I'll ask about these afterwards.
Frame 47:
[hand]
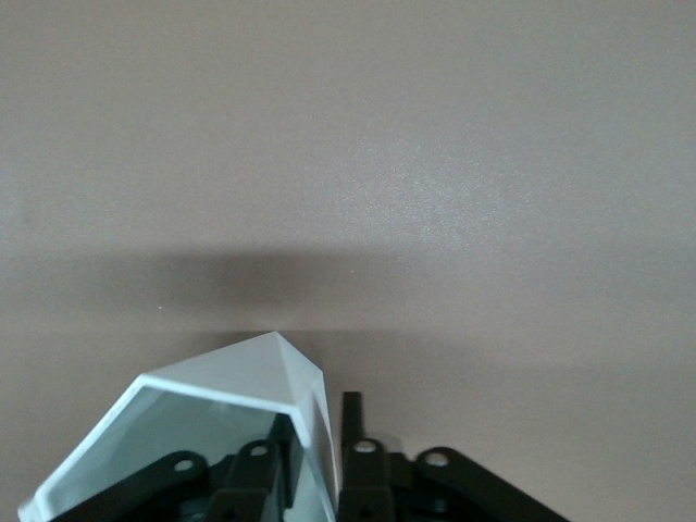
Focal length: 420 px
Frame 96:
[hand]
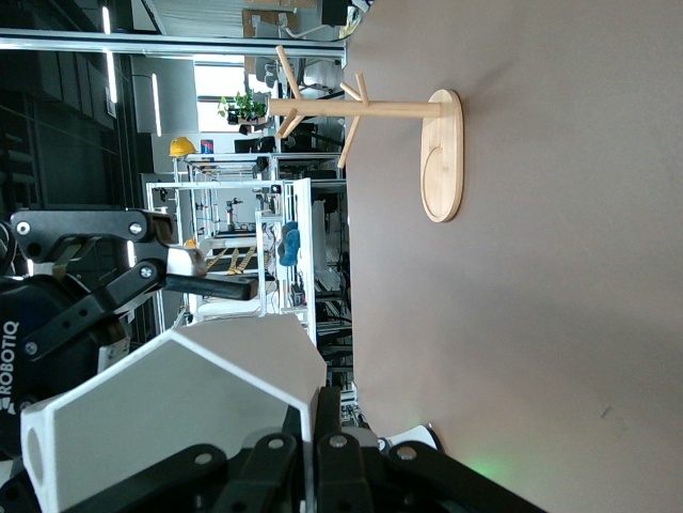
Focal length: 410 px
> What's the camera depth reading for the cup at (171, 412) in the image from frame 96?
0.158 metres
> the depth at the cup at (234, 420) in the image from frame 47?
0.189 metres
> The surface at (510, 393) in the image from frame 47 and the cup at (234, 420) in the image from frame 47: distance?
0.133 metres
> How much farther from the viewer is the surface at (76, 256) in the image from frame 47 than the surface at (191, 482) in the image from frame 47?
0.100 metres
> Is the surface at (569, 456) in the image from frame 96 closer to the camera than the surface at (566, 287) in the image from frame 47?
no
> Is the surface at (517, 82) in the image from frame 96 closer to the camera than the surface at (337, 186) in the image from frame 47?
no
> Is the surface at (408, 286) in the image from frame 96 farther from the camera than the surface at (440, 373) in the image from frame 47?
yes
